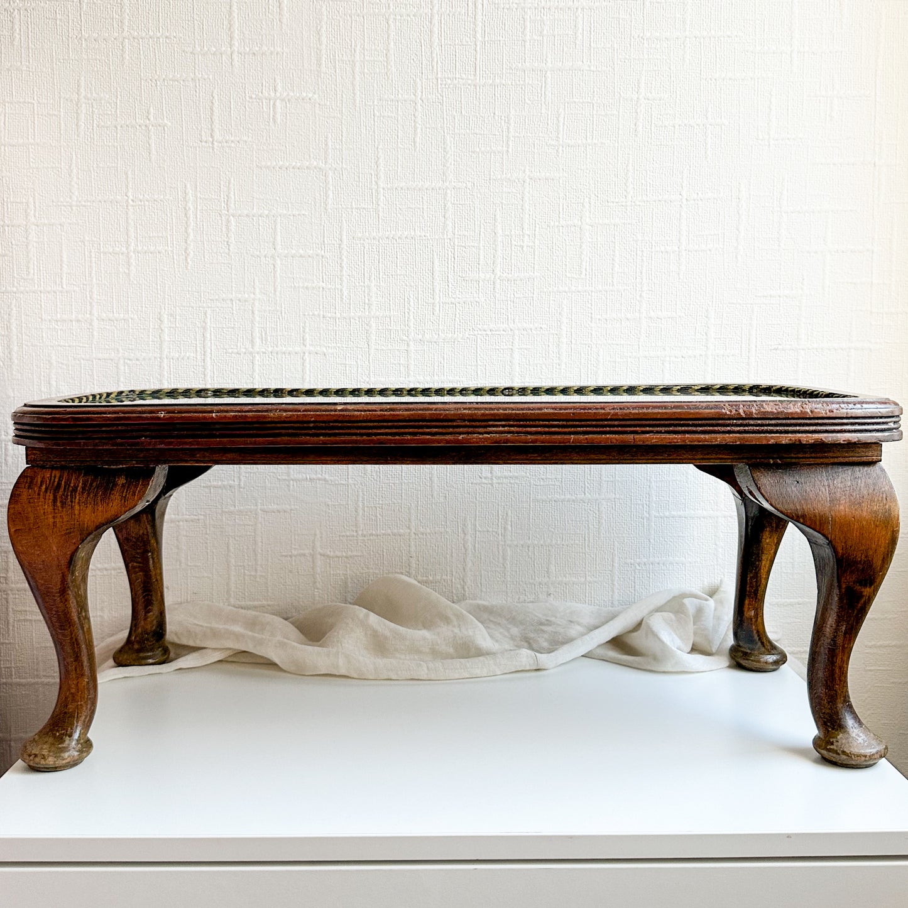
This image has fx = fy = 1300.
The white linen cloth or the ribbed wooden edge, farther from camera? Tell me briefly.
the white linen cloth
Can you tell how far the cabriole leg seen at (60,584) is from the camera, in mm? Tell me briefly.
713 mm or so.
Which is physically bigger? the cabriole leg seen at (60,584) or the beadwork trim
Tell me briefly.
The beadwork trim, in real size.
